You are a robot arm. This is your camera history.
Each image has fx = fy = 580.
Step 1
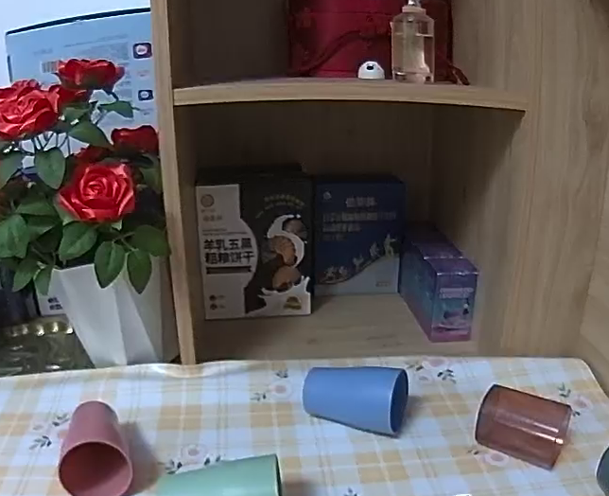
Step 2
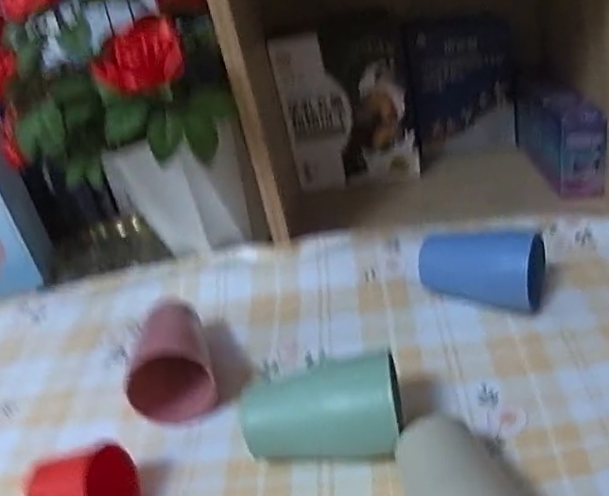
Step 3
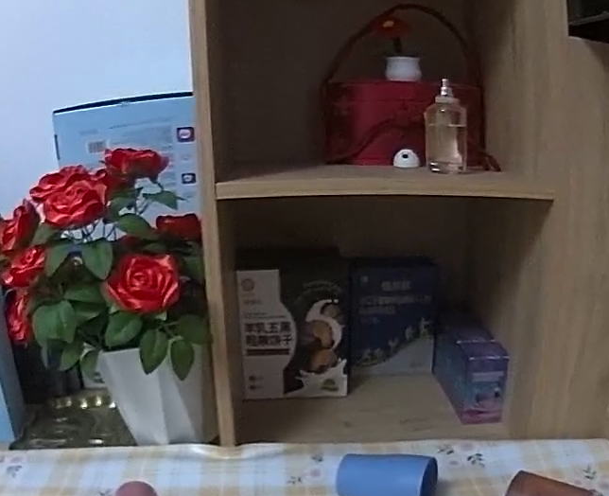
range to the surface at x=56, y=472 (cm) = 69
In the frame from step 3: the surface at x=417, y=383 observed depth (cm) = 100
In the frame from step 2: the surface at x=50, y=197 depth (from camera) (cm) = 84
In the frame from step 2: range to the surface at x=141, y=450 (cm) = 43
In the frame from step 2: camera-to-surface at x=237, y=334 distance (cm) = 54
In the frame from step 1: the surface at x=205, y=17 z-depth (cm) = 92
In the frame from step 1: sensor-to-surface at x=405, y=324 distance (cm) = 93
